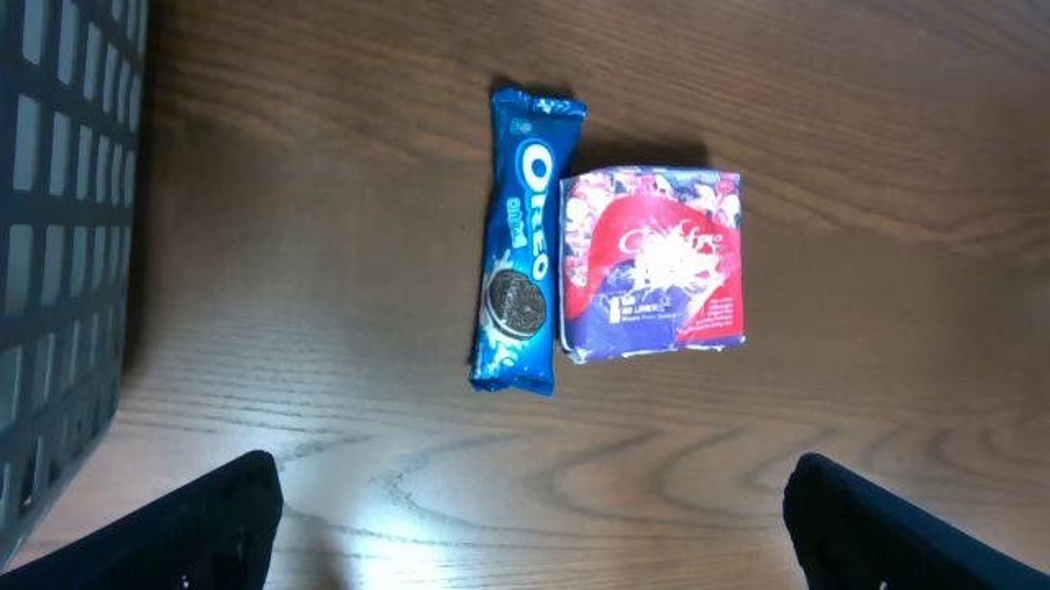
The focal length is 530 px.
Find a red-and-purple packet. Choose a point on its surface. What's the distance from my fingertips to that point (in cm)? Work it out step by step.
Where the fingertips would meet: pixel (523, 484), depth ≈ 9.5 cm
Red-and-purple packet: pixel (650, 218), depth ≈ 33.7 cm
Ahead = object depth − fingertip depth = 33.7 − 9.5 = 24.2 cm
Right of the fingertips ≈ 7.8 cm
Down from the fingertips ≈ -8.3 cm
Distance = √(ahead² + right² + down²) = √(24.2² + 7.8² + (-8.3)²) = 26.7 cm
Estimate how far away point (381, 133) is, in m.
0.333
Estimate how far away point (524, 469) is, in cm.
38.9
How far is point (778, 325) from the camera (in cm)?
45.4
